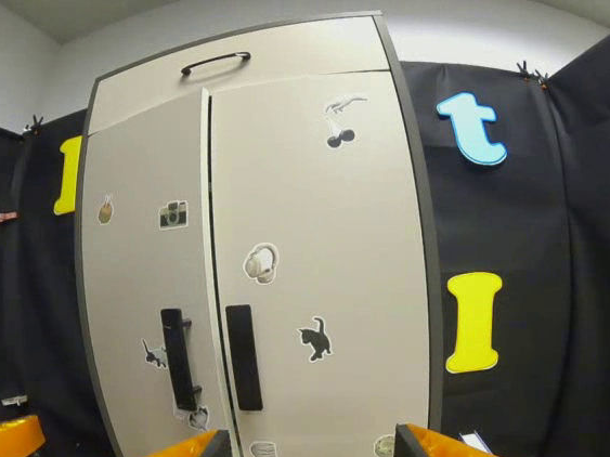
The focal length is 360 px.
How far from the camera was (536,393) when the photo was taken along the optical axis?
0.810m

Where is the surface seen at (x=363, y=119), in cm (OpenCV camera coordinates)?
(7.6, -16.6, 43.9)

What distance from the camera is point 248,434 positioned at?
379 millimetres

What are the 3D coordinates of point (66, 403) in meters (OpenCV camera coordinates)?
(-0.791, 0.611, 0.801)

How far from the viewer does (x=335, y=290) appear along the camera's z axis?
0.401 meters

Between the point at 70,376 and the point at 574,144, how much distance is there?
6.038 ft

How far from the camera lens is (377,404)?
372 mm

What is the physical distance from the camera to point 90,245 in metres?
0.449

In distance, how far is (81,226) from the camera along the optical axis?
1.502 feet

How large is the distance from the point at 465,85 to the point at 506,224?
22.30 inches

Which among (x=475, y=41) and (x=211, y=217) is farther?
(x=475, y=41)

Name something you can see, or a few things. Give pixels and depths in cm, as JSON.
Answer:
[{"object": "cabinet", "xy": [312, 237], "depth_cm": 41.5}]

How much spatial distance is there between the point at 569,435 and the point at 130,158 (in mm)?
1403

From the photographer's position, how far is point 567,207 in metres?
0.899

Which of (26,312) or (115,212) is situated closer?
(115,212)

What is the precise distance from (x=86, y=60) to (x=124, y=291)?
1.323 m

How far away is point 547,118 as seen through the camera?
96.5 cm

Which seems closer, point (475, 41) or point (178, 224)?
point (178, 224)
